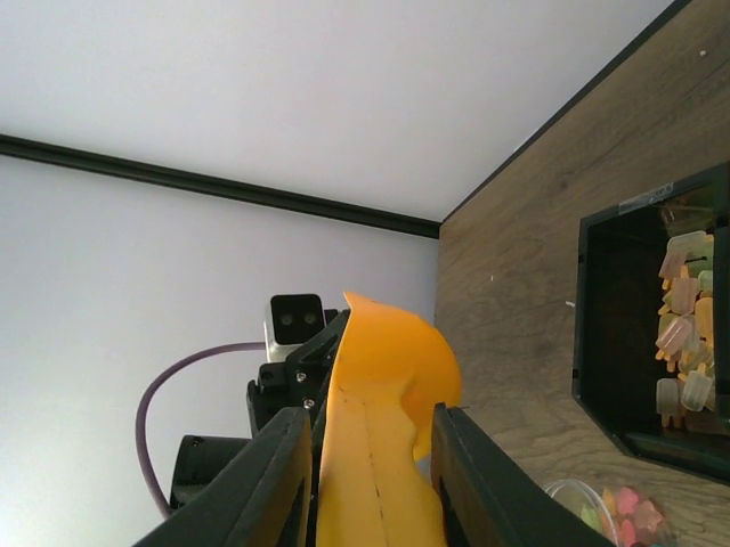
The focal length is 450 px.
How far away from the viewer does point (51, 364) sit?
2.390 feet

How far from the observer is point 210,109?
65.7 cm

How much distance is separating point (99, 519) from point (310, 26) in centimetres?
77.4

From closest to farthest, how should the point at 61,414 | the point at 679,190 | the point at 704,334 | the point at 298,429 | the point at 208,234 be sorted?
the point at 298,429, the point at 679,190, the point at 704,334, the point at 61,414, the point at 208,234

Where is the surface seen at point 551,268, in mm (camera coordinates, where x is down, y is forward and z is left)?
(-6, 513, -218)

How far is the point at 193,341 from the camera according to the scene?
0.793 m

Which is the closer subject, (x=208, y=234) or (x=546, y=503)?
(x=546, y=503)

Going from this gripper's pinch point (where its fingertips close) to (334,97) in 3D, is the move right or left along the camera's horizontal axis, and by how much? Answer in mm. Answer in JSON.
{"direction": "left", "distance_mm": 40}

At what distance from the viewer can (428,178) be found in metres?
0.781

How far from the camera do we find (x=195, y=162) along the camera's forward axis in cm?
80.9

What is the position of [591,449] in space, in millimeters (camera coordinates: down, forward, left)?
(163, 407, -211)

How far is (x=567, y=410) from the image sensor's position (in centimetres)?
44.7

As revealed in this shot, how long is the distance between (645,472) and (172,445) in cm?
67.9

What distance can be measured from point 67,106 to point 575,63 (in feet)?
2.377

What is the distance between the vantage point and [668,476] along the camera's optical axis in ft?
1.080

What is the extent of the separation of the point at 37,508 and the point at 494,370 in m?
0.716

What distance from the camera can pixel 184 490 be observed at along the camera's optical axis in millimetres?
308

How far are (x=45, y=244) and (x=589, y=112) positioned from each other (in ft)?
2.844

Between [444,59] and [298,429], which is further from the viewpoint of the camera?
[444,59]

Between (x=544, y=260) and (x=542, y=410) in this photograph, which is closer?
(x=542, y=410)

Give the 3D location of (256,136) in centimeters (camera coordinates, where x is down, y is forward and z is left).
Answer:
(-22.0, 70.9, 17.0)

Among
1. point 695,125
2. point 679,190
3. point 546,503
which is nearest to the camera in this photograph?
point 546,503

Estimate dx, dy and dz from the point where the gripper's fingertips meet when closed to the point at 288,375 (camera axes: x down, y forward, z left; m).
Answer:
(0.033, 0.198, 0.051)

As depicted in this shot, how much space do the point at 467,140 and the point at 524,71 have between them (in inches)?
5.92

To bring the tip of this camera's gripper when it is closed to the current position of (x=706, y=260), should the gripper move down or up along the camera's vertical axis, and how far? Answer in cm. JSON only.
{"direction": "up", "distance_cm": 4.4}

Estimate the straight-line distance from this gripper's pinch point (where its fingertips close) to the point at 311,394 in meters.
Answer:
0.198

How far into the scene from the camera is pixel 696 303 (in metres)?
0.315
